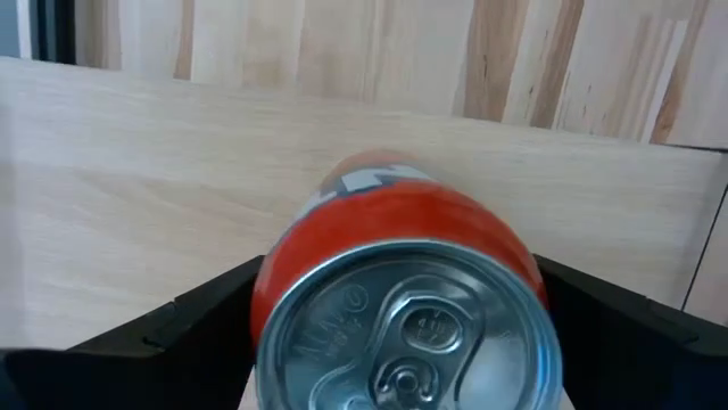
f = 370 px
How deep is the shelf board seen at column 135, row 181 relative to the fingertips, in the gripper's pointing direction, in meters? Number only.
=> 0.076
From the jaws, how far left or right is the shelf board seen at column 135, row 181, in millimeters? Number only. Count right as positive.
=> -124
